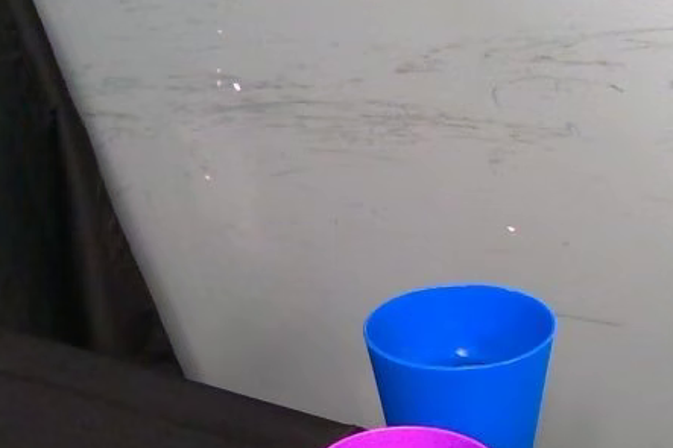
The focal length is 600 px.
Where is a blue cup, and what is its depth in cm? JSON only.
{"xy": [459, 351], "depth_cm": 23.1}
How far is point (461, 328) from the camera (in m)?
0.23
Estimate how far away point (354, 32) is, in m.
0.57
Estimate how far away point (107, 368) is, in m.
0.54
